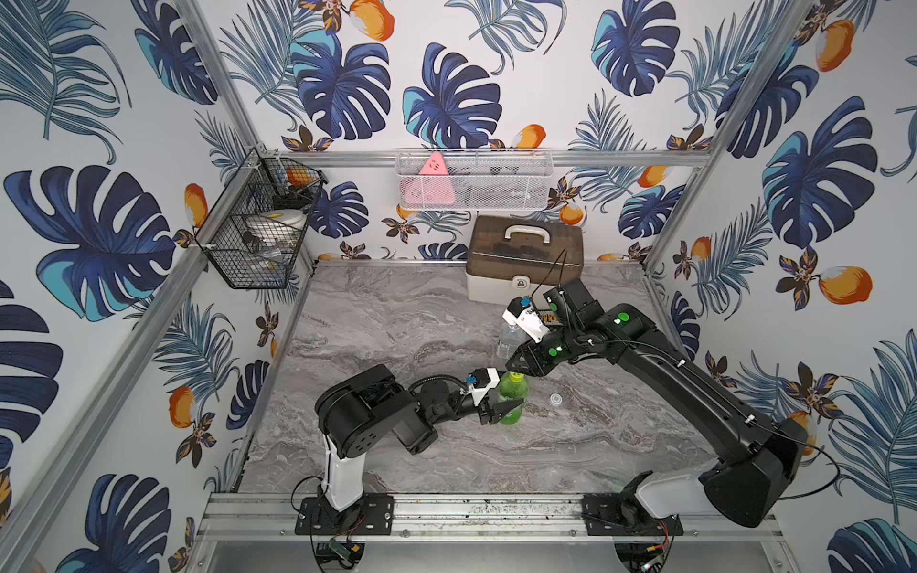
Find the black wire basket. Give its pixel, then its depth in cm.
(253, 236), 84.1 cm
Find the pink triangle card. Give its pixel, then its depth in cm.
(432, 186), 91.4 cm
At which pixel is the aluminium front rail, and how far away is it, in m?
(489, 515), 0.772 m
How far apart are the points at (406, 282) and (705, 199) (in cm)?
91.8
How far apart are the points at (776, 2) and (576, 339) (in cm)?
81.5
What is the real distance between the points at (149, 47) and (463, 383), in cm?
83.1
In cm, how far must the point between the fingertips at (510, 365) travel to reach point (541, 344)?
11.1
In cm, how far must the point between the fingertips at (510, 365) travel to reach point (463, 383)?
11.1
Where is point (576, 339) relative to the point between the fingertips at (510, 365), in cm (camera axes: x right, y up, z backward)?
7.8, 7.2, 17.9
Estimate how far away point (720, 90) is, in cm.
84.3
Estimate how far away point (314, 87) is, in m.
0.829
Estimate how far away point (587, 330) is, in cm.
54.5
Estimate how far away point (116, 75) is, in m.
0.572
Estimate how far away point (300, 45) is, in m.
0.763
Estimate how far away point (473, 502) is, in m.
0.790
